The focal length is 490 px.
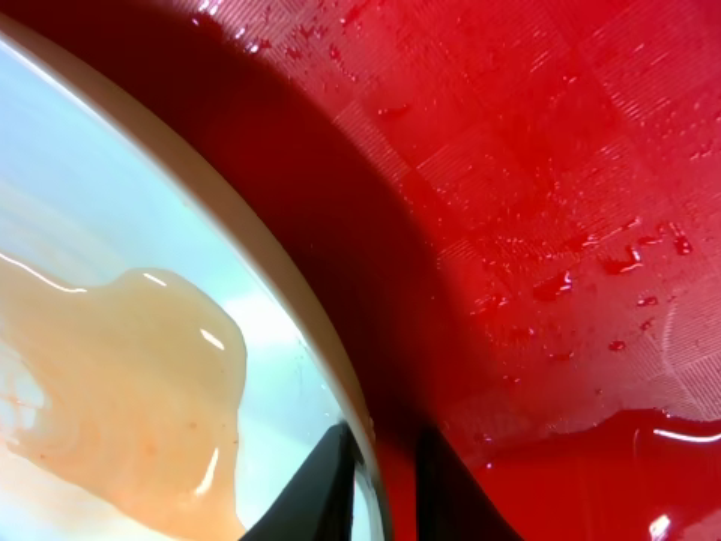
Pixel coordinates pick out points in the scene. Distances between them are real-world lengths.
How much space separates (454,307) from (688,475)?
5.4 centimetres

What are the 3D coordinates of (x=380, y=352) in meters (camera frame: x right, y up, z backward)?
(0.004, -0.015, -0.088)

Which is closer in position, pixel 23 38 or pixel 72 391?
pixel 23 38

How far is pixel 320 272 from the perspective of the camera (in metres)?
0.084

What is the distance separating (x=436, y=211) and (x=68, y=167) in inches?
2.43

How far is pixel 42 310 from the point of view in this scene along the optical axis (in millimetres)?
103

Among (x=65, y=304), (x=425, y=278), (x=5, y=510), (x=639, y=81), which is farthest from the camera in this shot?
(x=5, y=510)

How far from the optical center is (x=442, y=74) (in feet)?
0.211

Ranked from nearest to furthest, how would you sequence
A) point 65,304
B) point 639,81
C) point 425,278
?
point 639,81
point 425,278
point 65,304

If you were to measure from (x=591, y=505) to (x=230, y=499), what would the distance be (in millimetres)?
80

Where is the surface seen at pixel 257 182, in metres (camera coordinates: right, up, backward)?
(-0.016, 0.014, -0.079)

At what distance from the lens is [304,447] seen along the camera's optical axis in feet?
0.331

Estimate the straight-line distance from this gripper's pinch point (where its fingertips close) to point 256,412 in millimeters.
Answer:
27

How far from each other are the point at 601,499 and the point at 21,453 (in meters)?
0.142

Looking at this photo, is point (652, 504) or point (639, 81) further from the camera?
point (652, 504)

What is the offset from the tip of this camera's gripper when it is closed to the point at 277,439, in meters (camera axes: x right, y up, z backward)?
(-0.022, -0.001, -0.007)

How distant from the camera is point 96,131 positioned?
7.8 cm

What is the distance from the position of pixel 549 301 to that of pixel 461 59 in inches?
1.52

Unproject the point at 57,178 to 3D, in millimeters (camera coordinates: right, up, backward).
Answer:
(-52, 16, -85)

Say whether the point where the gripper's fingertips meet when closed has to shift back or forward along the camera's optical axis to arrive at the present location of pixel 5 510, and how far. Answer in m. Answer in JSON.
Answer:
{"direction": "forward", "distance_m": 0.052}

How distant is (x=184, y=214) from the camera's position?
8.2 cm

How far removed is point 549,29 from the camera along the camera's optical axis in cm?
5.9

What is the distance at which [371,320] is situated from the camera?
86 mm

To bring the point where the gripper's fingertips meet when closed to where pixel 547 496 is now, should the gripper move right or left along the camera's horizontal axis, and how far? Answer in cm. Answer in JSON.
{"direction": "right", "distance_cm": 3.3}

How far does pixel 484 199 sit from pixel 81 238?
0.234 ft

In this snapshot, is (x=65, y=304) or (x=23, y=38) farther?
(x=65, y=304)

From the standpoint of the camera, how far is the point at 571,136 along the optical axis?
0.064 metres
